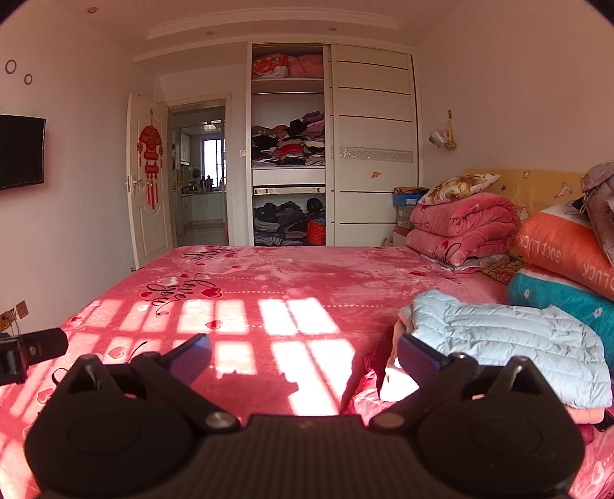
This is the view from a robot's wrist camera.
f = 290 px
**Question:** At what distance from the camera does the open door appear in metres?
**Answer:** 2.25 m

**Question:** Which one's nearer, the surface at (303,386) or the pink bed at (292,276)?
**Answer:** the surface at (303,386)

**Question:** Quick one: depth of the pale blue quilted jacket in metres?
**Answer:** 0.36 m

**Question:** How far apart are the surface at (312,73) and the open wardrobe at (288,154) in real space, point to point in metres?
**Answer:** 0.79 m

